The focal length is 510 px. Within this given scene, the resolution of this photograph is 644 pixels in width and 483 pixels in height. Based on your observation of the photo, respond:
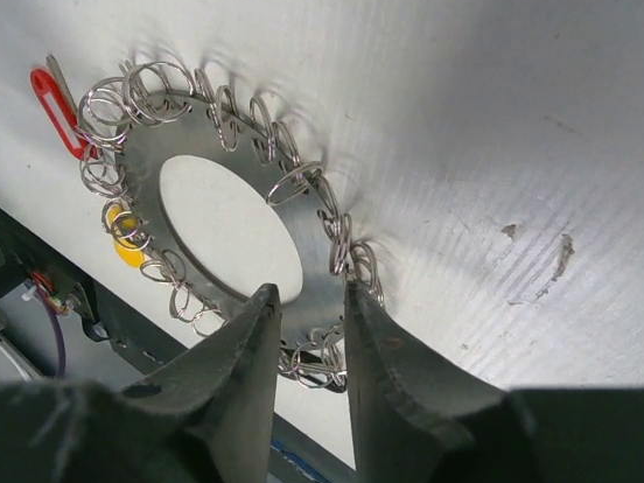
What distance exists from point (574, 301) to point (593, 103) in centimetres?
6.3

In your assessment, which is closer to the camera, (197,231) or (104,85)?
(104,85)

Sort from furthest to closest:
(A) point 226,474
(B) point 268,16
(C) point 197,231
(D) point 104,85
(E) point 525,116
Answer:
(C) point 197,231 → (D) point 104,85 → (B) point 268,16 → (E) point 525,116 → (A) point 226,474

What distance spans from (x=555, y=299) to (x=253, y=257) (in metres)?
0.131

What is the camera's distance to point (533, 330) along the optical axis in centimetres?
16.7

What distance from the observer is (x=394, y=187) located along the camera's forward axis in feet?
0.532

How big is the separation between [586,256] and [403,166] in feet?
0.188

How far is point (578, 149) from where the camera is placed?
0.403ft

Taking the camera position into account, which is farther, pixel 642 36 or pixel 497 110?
pixel 497 110

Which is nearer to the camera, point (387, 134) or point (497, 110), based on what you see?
point (497, 110)

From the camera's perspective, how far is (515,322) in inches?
6.67

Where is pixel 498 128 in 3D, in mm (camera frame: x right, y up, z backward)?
(46, 29, -131)

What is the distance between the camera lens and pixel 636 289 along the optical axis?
137 millimetres

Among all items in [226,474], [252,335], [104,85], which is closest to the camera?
[226,474]

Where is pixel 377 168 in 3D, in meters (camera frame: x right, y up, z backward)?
(0.018, 0.023, -0.162)

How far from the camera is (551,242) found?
5.63 inches

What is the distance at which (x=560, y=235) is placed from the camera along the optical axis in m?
0.140

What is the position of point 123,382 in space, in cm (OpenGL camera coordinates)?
(-21.1, -14.9, -53.4)

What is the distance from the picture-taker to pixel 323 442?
327 mm

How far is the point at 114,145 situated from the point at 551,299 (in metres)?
0.193

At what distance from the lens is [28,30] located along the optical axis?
0.224 metres

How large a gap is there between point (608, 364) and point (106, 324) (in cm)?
39.6

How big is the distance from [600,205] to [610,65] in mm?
36
